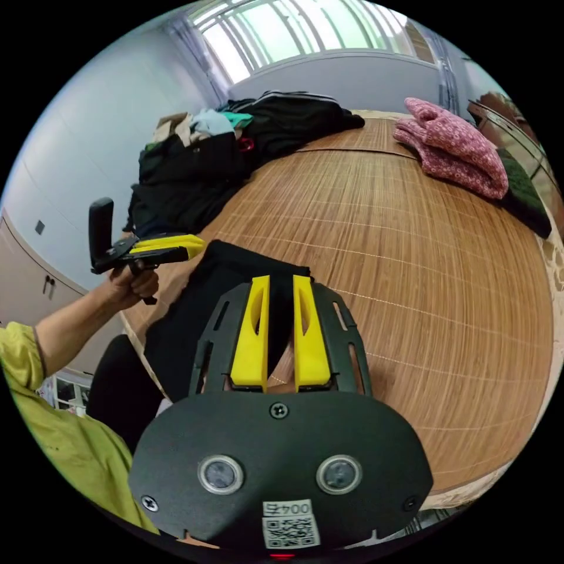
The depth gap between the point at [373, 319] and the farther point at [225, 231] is 195 millimetres.
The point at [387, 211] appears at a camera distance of 270 millimetres.
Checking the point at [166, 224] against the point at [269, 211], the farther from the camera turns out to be the point at [166, 224].
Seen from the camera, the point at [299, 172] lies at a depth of 427 millimetres.
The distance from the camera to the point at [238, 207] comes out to 432 millimetres.
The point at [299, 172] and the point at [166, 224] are 468 millimetres apart.
